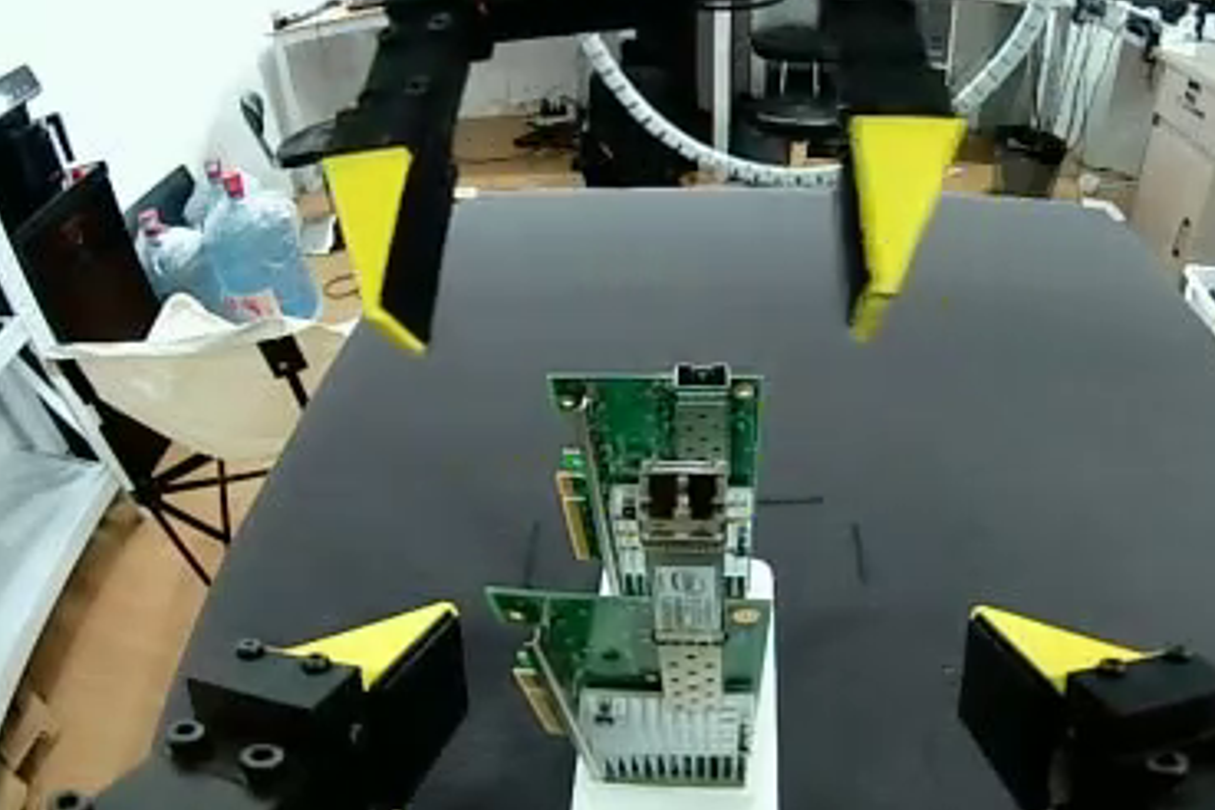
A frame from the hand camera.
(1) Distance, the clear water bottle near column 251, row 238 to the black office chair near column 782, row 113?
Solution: Approx. 159.5 cm.
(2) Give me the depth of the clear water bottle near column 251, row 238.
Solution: Approx. 153.8 cm.
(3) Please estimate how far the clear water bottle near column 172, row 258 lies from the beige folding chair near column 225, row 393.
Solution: Approx. 105.3 cm.
